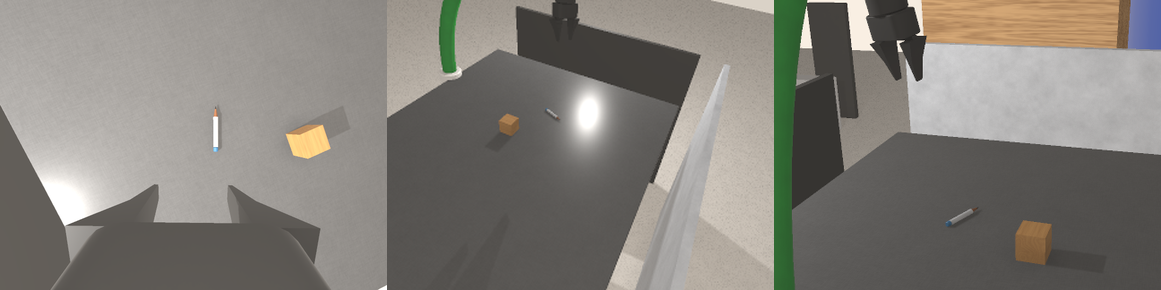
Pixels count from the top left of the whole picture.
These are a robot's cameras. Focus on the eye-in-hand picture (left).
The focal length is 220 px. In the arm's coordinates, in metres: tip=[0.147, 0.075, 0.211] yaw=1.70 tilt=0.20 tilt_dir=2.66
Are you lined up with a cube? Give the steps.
Cube: pixel (308, 141)
Going straight down, the gripper lands at: (177, 152)
Offset right in the image ≈ 0.231 m
Offset up in the image ≈ 0.024 m
Image right, in the arm's axes = (cos(yaw), sin(yaw)) = (cos(1.70), sin(1.70)) = (-0.129, 0.992)
Image up, in the arm's axes = (-sin(yaw), cos(yaw)) = (-0.992, -0.129)
Move = offset right * image right + offset up * image up = 0.231 * (-0.129, 0.992) + 0.024 * (-0.992, -0.129) = (-0.054, 0.226) m
Goal = tip + move = (0.147, 0.075) + (-0.054, 0.226) = (0.093, 0.301) m
Distance to move = sqrt((-0.054)^2 + 0.226^2) = 0.232 m
Lined up (within 0.02 m)? 0.232 >= 0.02, so no
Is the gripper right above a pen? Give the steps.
Pen: pixel (215, 131)
Going straight down, the gripper lands at: (177, 152)
Offset right in the image ≈ 0.071 m
Offset up in the image ≈ 0.040 m
Image right, in the arm's axes = (cos(yaw), sin(yaw)) = (cos(1.70), sin(1.70)) = (-0.129, 0.992)
Image up, in the arm's axes = (-sin(yaw), cos(yaw)) = (-0.992, -0.129)
Move = offset right * image right + offset up * image up = 0.071 * (-0.129, 0.992) + 0.040 * (-0.992, -0.129) = (-0.049, 0.065) m
Goal = tip + move = (0.147, 0.075) + (-0.049, 0.065) = (0.098, 0.140) m
Distance to move = sqrt((-0.049)^2 + 0.065^2) = 0.081 m
Lined up (within 0.02 m)? 0.081 >= 0.02, so no
